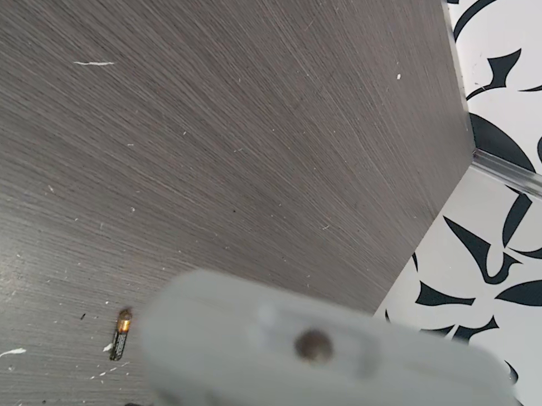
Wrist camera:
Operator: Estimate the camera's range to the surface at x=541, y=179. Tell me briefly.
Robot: Maybe 28.1 in.
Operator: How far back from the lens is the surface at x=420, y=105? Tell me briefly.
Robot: Around 20.9 in.
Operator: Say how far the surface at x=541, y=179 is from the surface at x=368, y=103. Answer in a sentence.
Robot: They're about 20.1 in apart.
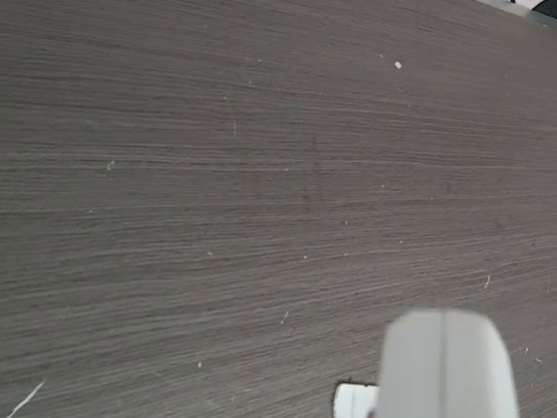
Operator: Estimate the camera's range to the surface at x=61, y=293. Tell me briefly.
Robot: Maybe 12.9 in.
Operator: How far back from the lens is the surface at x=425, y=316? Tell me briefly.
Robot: Around 2.7 in.
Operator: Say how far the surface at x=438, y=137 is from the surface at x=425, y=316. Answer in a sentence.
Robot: They're about 17.3 in apart.
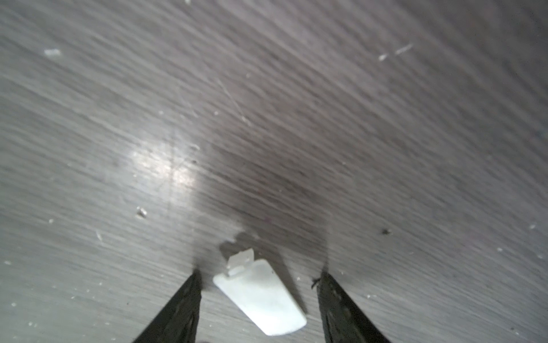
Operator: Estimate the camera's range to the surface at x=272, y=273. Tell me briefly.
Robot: Maybe 3.5 in.
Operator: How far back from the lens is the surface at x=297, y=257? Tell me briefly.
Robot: Around 3.5 in.
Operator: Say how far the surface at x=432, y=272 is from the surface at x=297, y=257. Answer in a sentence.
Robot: They're about 2.7 in apart.
